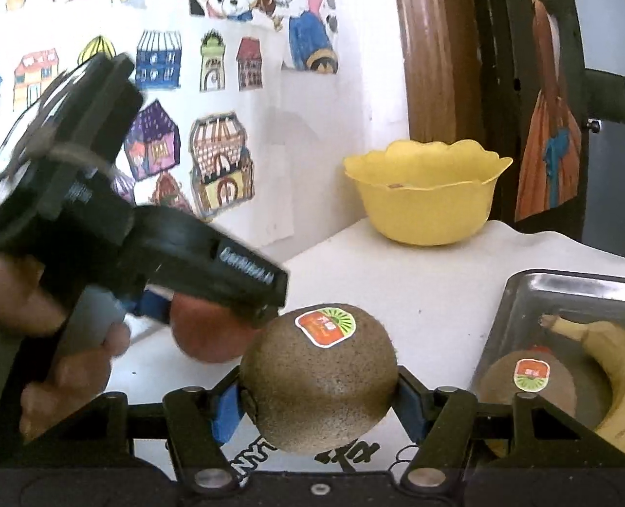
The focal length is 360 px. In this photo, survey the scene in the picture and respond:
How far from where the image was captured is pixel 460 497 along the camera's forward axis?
4.6 cm

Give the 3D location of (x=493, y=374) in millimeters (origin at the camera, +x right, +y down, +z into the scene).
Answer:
(93, 60, 162)

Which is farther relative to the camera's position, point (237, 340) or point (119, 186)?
point (119, 186)

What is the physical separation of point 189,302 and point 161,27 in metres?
0.247

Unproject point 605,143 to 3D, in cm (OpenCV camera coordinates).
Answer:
(131.4, -54.2, 119.9)

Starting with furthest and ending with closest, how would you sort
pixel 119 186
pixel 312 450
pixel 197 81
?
pixel 197 81, pixel 119 186, pixel 312 450

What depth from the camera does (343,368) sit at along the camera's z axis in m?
0.105

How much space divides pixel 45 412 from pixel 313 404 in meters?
0.114

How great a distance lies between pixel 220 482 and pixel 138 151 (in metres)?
0.287

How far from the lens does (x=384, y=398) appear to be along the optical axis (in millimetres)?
110

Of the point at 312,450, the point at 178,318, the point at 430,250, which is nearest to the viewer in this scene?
the point at 312,450

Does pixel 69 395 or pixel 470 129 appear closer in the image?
pixel 69 395

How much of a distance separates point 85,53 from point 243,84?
176 millimetres

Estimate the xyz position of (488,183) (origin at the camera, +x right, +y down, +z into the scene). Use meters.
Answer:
(0.193, -0.081, 0.365)

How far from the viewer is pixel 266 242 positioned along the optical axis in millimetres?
413

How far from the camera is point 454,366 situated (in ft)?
0.749

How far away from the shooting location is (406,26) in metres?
0.473

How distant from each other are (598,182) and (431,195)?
150.0 cm

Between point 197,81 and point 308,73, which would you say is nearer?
point 197,81

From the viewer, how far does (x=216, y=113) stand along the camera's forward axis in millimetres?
336

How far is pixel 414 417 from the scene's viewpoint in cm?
9.8

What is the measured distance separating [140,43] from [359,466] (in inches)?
13.71

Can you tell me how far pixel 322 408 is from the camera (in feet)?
0.334
